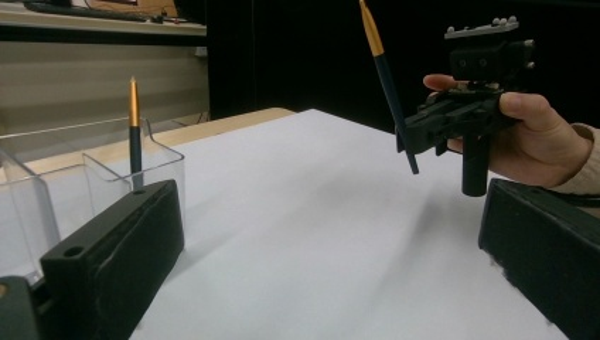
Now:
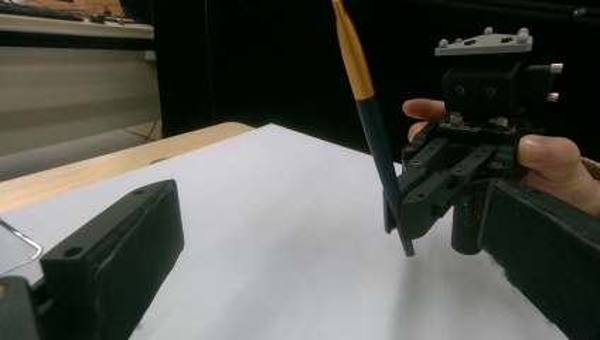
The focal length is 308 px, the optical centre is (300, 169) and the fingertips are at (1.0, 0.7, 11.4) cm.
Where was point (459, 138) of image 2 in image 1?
[461, 99]
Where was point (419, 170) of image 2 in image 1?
[424, 114]
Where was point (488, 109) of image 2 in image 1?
[482, 75]
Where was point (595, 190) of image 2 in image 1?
[573, 140]
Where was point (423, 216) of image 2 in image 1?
[421, 137]
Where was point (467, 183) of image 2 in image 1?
[457, 122]
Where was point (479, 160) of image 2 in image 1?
[469, 109]
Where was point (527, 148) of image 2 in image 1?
[506, 100]
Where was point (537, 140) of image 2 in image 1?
[515, 96]
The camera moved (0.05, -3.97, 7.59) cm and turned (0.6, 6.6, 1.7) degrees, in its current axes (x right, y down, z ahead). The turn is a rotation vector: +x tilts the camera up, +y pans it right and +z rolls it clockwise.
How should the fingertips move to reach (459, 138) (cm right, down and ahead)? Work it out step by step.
In image 1: (461, 99)
Lens distortion: small
Corrected for the turn = (461, 99) rotated by (-0.6, -6.6, -1.7) degrees = (416, 102)
Disparity in x = 416 − 459 = -43 px
Pixels from centre = 416 − 300 = 116 px
Depth = (focal length × move right − pixels from centre × move ahead) ÷ disparity = (308 × 0.05 − 116 × 7.59) ÷ (-43) = (15.4 − 880.44) ÷ (-43) = -865.04 ÷ (-43) = 20.1 cm
Right of the camera = (x − centre x) × depth ÷ focal length = (459 − 300) × 20.1 ÷ 308 = 10.4 cm
Down from the camera = (y − centre y) × depth ÷ focal length = (138 − 169) × 20.1 ÷ 308 = -2.0 cm
Offset = (right, down, depth) − fingertips = (10.4, -2.0, 20.1) − (1.0, 0.7, 11.4) = (9.4, -2.7, 8.7) cm
Between the fingers? no
